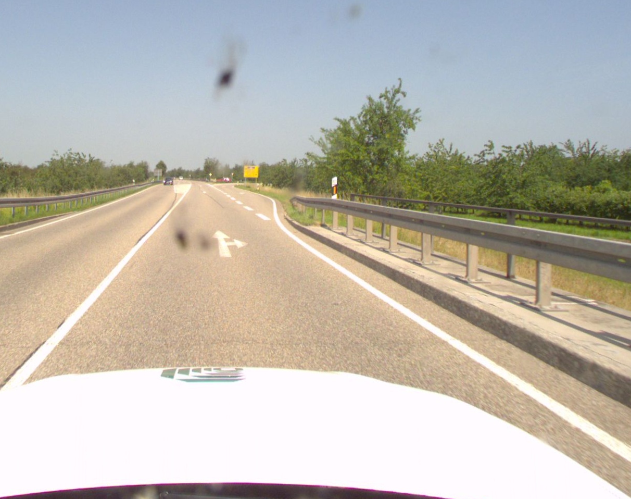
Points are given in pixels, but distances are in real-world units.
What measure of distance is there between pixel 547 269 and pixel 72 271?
632 centimetres

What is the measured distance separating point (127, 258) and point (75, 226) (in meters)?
6.94

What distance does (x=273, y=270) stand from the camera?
27.2ft

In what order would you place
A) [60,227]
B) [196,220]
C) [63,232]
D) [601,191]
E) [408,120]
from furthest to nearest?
[601,191] → [408,120] → [196,220] → [60,227] → [63,232]

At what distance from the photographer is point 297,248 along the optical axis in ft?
35.2

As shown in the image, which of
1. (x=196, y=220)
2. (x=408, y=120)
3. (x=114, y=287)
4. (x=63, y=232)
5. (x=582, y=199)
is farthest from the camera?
(x=582, y=199)

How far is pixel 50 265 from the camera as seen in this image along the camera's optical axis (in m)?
7.89

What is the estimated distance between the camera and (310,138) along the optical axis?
33115 mm

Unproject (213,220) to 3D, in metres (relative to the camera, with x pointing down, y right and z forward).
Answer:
(-0.95, -3.50, 17.08)

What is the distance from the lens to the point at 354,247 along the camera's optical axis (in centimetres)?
996

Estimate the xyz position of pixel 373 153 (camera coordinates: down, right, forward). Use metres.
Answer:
(-4.41, 2.53, 24.32)

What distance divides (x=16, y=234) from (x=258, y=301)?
904 centimetres

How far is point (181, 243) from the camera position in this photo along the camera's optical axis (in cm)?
1094

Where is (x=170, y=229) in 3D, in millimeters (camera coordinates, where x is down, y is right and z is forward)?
(-473, -4009, 13540)

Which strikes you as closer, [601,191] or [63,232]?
[63,232]

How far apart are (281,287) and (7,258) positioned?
524cm

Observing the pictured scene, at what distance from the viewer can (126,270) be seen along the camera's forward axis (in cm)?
773

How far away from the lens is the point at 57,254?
8.95 metres

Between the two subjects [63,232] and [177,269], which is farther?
[63,232]

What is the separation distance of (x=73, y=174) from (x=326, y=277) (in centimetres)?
5257

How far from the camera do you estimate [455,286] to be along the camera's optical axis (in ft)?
22.0

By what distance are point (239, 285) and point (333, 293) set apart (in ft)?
4.16

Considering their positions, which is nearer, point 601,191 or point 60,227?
point 60,227
